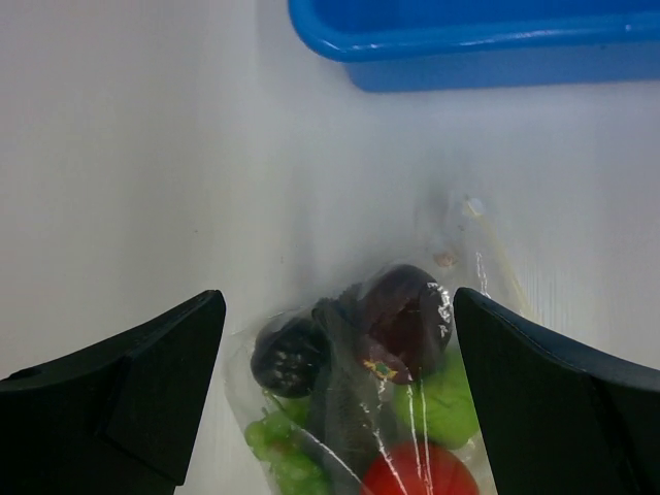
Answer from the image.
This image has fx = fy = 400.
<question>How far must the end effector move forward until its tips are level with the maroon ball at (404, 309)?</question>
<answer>Approximately 0.066 m.</answer>
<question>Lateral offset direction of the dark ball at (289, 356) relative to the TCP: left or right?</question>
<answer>I'm going with left.</answer>
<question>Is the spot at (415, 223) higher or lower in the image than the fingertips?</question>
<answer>In the image, the spot at (415, 223) appears higher than the fingertips.</answer>
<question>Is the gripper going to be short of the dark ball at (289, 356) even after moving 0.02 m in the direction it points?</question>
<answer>yes</answer>
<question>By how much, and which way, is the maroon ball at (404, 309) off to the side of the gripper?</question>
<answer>0.047 m right or so.</answer>
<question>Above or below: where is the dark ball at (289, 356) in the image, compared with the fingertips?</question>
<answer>The dark ball at (289, 356) appears below the fingertips in the image.</answer>
